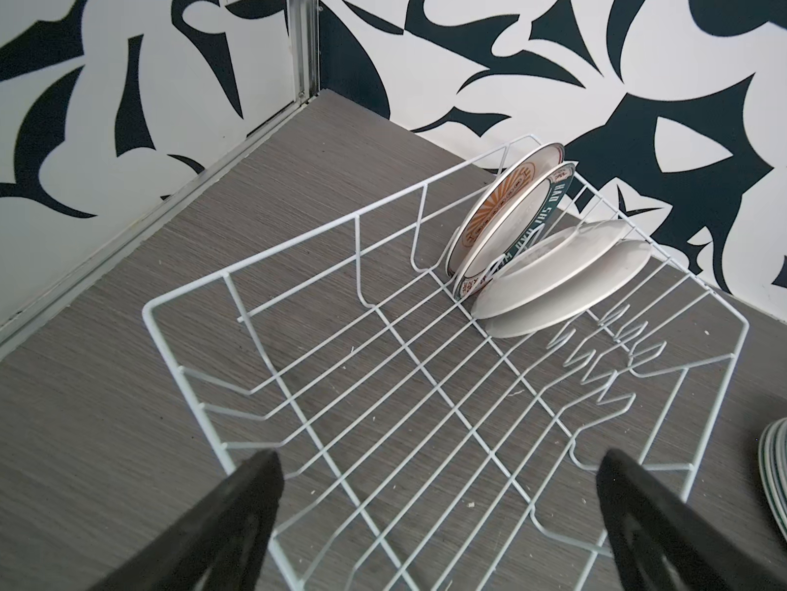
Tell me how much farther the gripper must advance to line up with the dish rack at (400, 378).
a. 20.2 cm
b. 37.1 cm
a.
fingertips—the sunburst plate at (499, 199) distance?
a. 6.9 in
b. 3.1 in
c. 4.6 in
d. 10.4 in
d.
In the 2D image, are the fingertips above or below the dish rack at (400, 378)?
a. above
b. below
b.
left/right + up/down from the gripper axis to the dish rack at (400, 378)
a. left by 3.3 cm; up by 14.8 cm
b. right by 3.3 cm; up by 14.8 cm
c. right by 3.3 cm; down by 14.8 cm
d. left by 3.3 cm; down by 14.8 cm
d.
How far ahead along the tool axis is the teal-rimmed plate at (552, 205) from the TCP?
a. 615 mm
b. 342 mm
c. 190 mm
b.
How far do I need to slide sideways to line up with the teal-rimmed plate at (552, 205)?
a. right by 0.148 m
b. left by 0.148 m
a.
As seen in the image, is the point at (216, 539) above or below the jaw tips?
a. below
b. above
a.
